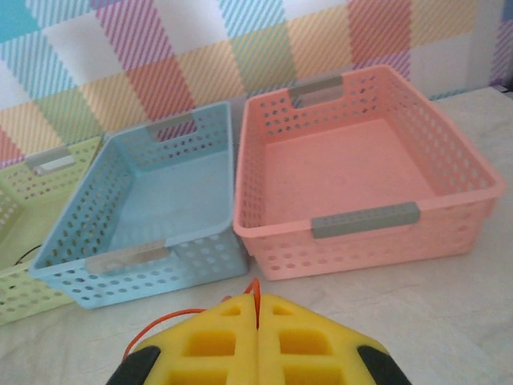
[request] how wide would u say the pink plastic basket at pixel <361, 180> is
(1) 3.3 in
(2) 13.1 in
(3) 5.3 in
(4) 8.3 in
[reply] 4
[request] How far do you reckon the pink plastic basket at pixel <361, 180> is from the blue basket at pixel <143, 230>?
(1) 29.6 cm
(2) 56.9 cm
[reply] 1
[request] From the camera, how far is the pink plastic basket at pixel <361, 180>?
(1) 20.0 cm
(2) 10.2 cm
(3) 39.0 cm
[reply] 3
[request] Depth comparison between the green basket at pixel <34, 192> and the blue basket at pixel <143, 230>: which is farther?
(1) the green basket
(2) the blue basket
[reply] 1
